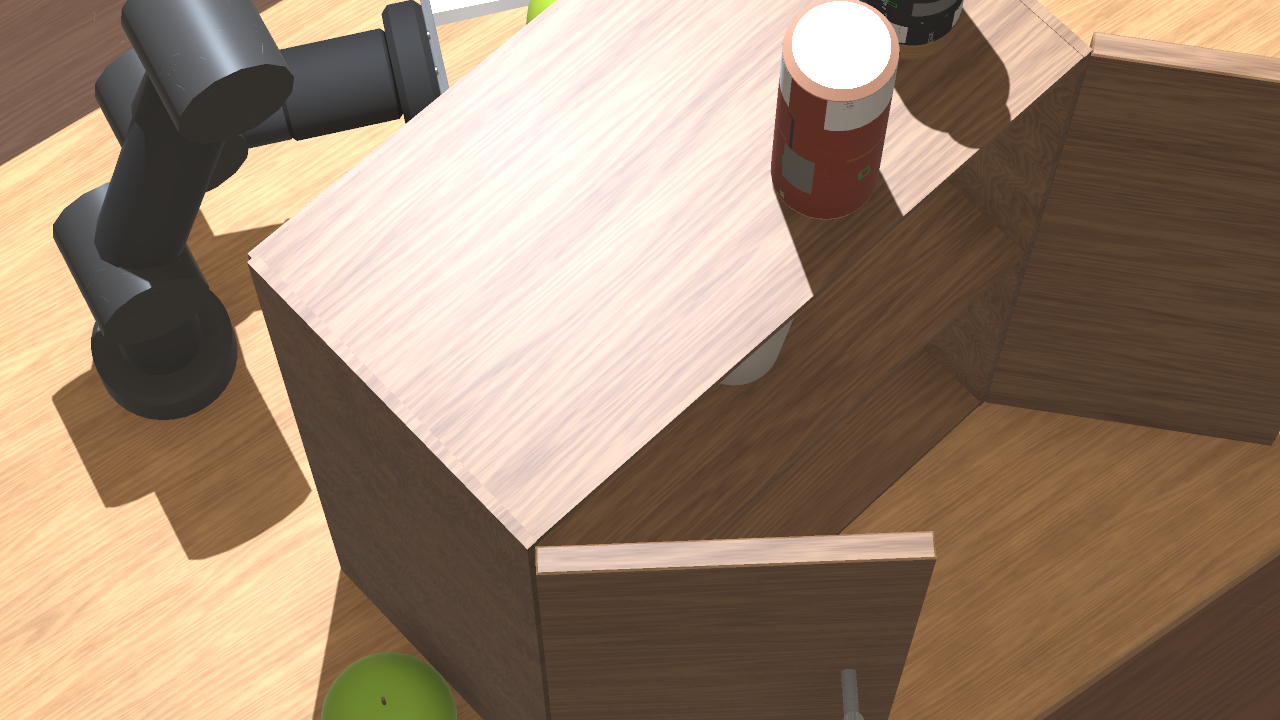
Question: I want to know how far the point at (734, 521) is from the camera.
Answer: Roughly 1.87 metres.

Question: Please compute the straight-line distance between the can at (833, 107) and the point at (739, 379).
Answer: Roughly 0.35 metres.

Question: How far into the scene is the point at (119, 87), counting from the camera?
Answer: Roughly 1.78 metres.

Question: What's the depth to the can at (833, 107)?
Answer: Roughly 1.31 metres.

